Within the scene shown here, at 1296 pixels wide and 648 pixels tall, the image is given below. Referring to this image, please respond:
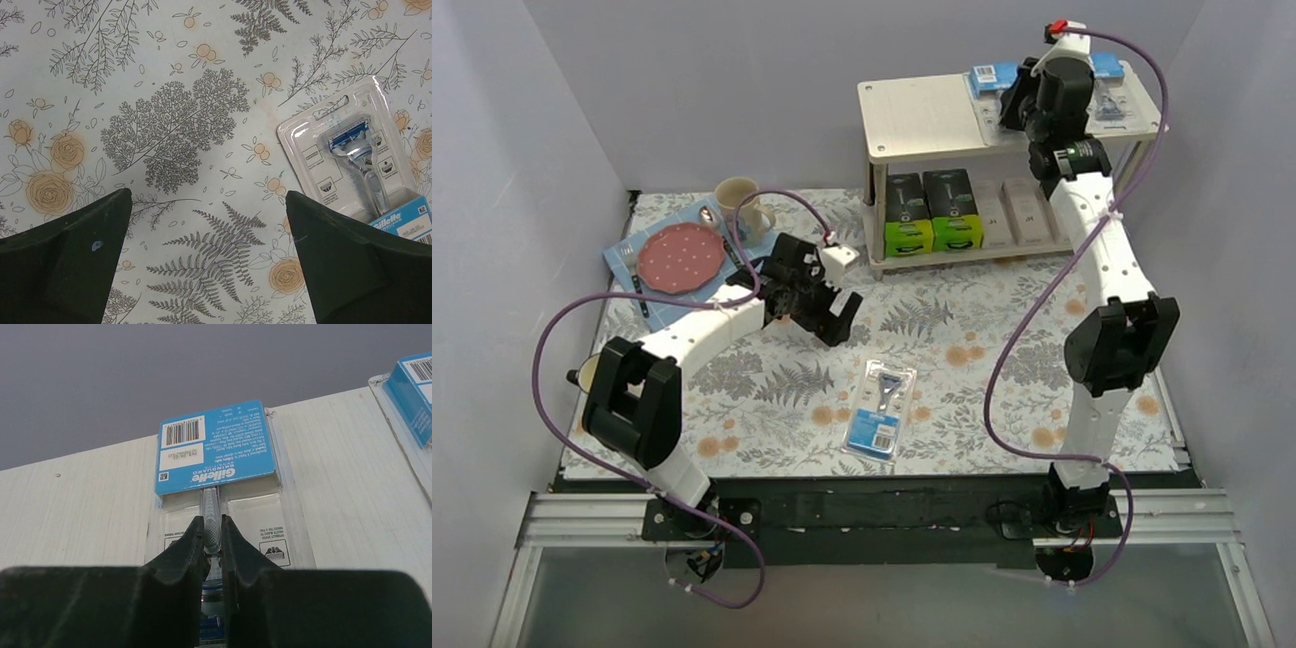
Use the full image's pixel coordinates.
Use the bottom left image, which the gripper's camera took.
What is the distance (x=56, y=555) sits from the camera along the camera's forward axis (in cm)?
19.0

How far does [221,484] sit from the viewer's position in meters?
0.176

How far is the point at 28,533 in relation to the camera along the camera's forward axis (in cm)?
20.7

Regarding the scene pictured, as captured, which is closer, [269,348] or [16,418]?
[269,348]

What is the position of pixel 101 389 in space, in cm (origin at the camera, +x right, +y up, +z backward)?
(-13.4, 11.7, -30.9)

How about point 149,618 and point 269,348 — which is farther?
point 269,348

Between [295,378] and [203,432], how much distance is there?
0.157 m

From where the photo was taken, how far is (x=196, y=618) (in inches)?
3.56

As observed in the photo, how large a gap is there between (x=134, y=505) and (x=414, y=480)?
18.8 centimetres

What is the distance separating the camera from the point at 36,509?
0.721ft

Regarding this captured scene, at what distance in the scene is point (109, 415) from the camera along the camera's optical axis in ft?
1.122

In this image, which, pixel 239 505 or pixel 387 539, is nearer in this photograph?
pixel 387 539

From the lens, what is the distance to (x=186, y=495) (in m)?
0.181

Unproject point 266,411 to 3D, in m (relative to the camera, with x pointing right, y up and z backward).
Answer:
(0.042, 0.064, -0.220)

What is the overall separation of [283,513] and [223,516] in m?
0.042

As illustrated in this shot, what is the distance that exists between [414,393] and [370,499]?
7.9 centimetres

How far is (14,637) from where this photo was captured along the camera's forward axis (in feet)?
0.094
